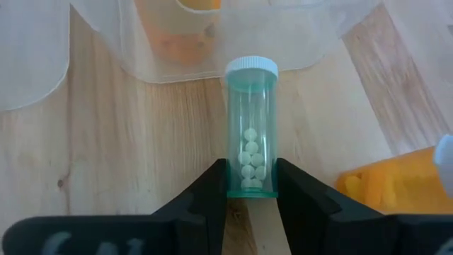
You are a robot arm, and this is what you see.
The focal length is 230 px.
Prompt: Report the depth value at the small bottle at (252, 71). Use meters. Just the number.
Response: 0.104

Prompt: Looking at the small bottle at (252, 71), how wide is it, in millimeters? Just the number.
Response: 22

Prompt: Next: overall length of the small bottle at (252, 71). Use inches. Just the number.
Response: 2.5

